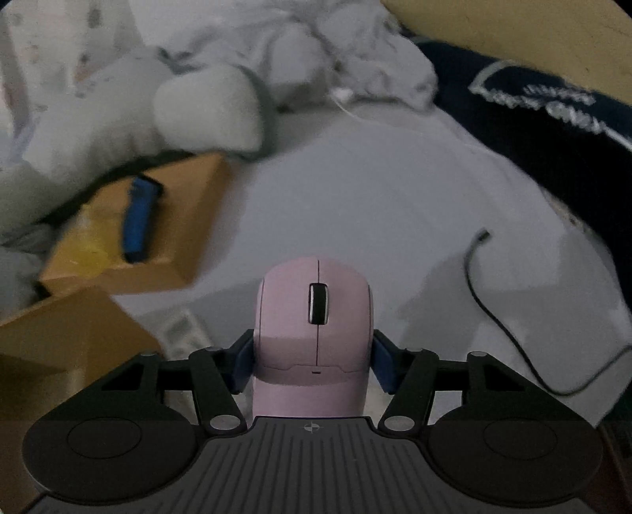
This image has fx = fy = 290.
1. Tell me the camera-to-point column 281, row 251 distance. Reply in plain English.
The range from the camera to point column 281, row 251 is 32.0 centimeters.
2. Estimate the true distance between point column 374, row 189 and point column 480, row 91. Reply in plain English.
In the real scene, point column 374, row 189 and point column 480, row 91 are separated by 35.2 centimeters, point to point.
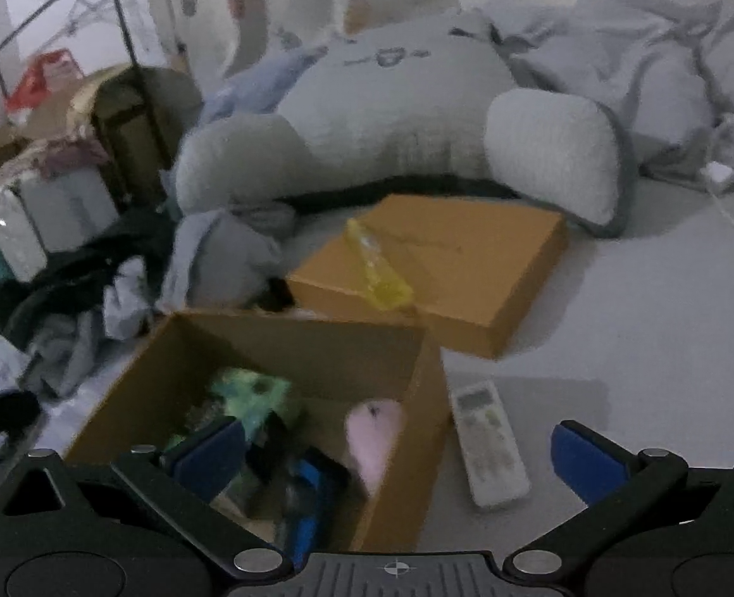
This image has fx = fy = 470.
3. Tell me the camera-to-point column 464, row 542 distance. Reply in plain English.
The range from the camera to point column 464, row 542 is 31.8 centimeters.
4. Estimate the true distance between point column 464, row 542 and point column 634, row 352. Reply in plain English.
In the real scene, point column 464, row 542 and point column 634, row 352 are separated by 25.0 centimeters, point to point.
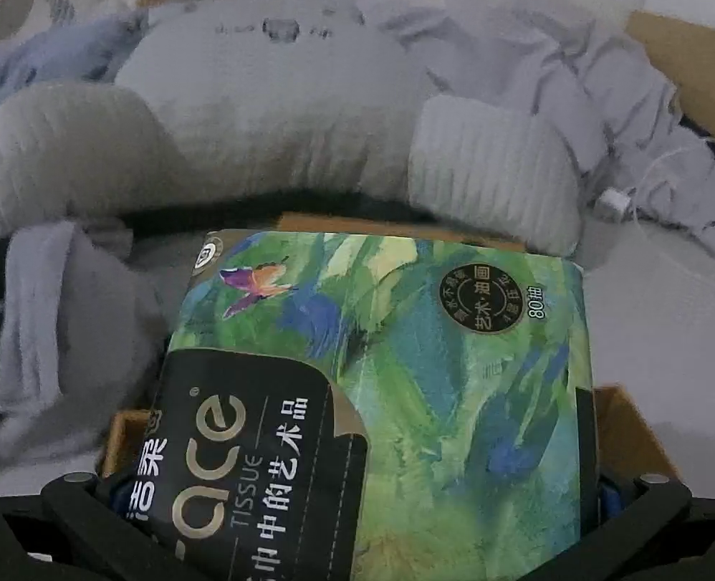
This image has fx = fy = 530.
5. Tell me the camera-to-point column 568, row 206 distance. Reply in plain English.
The range from the camera to point column 568, row 206 is 59.7 centimeters.
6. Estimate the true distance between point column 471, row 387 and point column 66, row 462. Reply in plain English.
In the real scene, point column 471, row 387 and point column 66, row 462 are separated by 35.6 centimeters, point to point.
